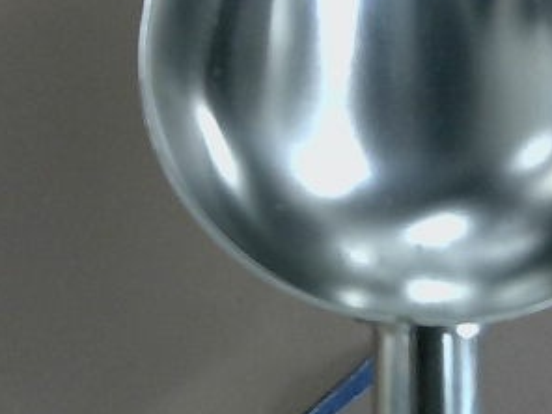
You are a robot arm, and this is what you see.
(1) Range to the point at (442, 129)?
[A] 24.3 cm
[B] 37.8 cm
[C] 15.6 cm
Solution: [C]
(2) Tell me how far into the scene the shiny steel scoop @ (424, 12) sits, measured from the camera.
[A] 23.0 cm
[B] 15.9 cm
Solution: [B]
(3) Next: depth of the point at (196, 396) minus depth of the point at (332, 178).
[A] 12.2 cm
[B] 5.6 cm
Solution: [A]
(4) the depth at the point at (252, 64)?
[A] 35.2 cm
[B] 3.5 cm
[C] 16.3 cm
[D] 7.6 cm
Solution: [C]
